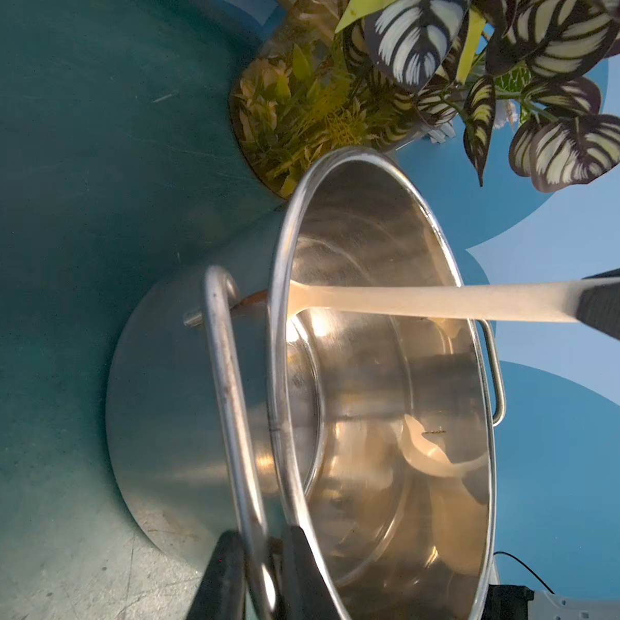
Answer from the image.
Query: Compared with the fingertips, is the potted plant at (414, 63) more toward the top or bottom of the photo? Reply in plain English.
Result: The potted plant at (414, 63) is closer to the top edge than the fingertips.
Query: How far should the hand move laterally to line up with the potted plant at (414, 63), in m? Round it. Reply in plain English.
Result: The side-to-side move that centers the gripper on the potted plant at (414, 63) is 0.08 metres right.
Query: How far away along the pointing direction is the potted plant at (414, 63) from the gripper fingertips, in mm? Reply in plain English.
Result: The potted plant at (414, 63) lies ahead of the gripper tips, along the gripper axis, by 179 millimetres.
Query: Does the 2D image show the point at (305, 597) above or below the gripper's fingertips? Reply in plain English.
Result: The point at (305, 597) appears below the gripper's fingertips in the 2D image.
